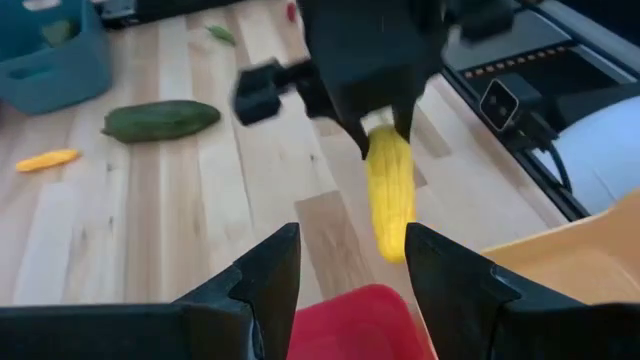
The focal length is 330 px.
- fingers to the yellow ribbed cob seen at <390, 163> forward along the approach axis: 13.6 centimetres.
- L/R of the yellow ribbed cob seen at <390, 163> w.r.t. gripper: Right.
